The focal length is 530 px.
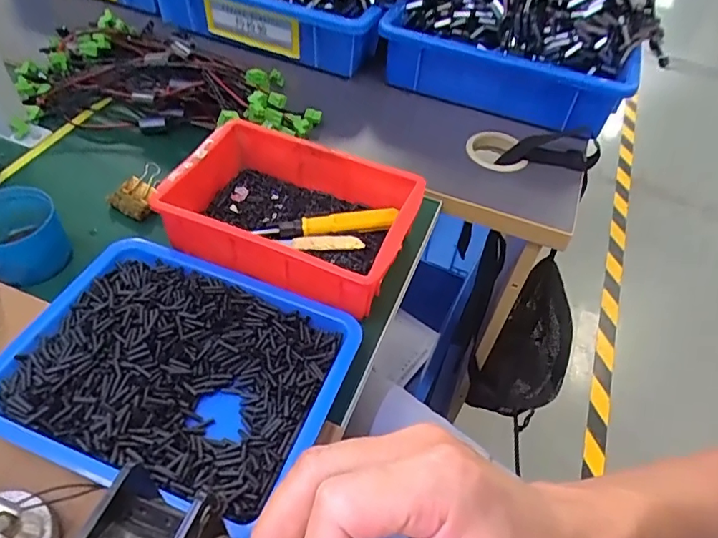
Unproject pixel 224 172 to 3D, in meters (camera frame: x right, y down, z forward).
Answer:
(-0.125, -0.090, 0.493)

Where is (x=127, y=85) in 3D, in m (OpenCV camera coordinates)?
(-0.249, -0.198, 0.570)

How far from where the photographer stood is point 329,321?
0.401m

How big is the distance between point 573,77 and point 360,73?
0.245 m

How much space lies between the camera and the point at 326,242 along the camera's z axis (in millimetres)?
455

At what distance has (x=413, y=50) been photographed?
597mm

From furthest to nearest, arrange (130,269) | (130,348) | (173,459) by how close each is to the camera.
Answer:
(130,269), (130,348), (173,459)

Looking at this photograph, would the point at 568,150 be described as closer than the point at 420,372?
Yes

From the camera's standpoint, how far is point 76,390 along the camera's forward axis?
1.127ft

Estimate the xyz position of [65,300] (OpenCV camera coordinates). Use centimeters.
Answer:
(-21.8, 2.4, 39.3)

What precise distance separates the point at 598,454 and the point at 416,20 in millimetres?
1023

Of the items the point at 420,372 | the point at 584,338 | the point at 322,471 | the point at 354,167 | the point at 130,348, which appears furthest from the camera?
the point at 584,338

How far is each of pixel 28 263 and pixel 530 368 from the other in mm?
628

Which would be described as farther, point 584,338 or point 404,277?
point 584,338

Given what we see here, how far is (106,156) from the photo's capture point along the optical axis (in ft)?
1.750

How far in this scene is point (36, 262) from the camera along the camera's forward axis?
1.382 feet

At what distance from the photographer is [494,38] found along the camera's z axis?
63.7cm

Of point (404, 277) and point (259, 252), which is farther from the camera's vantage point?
point (404, 277)

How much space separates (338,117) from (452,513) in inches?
24.39

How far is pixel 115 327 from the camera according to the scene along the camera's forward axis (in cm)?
37.6

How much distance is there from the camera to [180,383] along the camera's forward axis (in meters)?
0.362

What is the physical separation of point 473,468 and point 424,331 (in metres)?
1.024

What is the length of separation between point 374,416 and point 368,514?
0.269 metres
